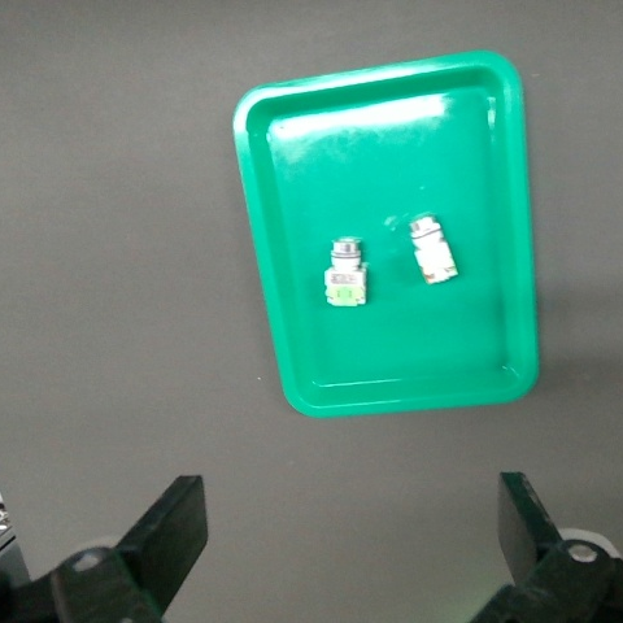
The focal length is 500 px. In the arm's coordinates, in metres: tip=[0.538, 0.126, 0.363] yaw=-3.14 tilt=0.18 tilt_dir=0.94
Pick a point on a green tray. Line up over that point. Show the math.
Green tray: pixel (390, 388)
Going straight down, the gripper lands at: (413, 295)
Offset right in the image ≈ -0.024 m
Offset up in the image ≈ -0.100 m
Image right, in the arm's axes = (cos(yaw), sin(yaw)) = (cos(-3.14), sin(-3.14)) = (-1.000, -0.002)
Image up, in the arm's axes = (-sin(yaw), cos(yaw)) = (0.002, -1.000)
Move = offset right × image right + offset up × image up = -0.024 × (-1.000, -0.002) + (-0.100) × (0.002, -1.000) = (0.024, 0.100) m
Goal = tip + move = (0.538, 0.126) + (0.024, 0.100) = (0.562, 0.226) m
Length of the move = √(0.024² + 0.100²) = 0.103 m
Lined up before the move (within 0.02 m)? 0.103 ≥ 0.02, so no
